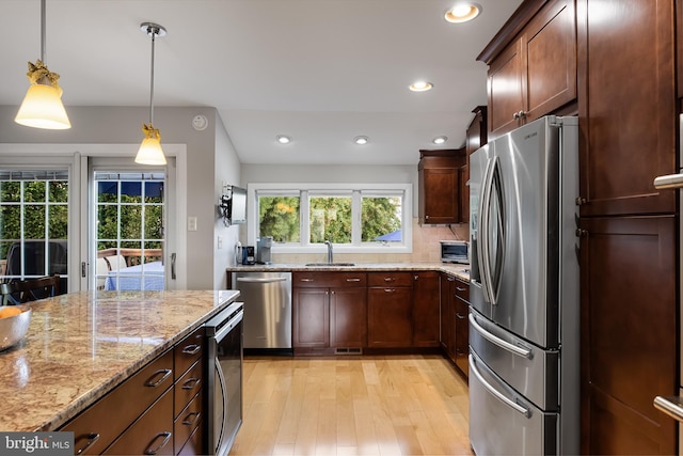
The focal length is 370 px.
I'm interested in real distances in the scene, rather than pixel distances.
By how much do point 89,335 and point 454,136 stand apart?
11.4ft

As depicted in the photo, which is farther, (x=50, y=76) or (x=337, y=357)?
(x=337, y=357)

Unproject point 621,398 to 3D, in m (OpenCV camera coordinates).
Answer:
(0.94, 0.57, 1.23)

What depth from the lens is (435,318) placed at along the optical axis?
12.2 ft

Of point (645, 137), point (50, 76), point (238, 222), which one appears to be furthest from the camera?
point (238, 222)

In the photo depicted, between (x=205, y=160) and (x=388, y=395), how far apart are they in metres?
2.44

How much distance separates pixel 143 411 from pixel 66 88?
2.81 meters

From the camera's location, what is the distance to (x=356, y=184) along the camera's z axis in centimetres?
439

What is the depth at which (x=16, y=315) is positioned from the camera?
3.80 ft

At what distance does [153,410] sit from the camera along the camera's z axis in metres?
1.21

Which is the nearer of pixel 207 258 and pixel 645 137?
pixel 645 137

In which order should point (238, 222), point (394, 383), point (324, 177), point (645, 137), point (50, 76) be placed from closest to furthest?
point (645, 137)
point (50, 76)
point (394, 383)
point (238, 222)
point (324, 177)

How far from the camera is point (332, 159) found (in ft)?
14.0

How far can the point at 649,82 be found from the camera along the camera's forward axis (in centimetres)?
110

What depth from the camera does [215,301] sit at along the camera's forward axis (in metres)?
1.96

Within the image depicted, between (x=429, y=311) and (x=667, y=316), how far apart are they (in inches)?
109

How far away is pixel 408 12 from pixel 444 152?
2216 mm

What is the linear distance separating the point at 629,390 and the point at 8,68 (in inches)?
155

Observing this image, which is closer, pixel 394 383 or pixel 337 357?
pixel 394 383

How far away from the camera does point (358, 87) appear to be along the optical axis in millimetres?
2828

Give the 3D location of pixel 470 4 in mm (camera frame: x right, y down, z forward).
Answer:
(652, -1131, 1858)

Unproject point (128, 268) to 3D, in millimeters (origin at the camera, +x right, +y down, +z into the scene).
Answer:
(-1885, 359, 3244)

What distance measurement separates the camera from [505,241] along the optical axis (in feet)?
5.45
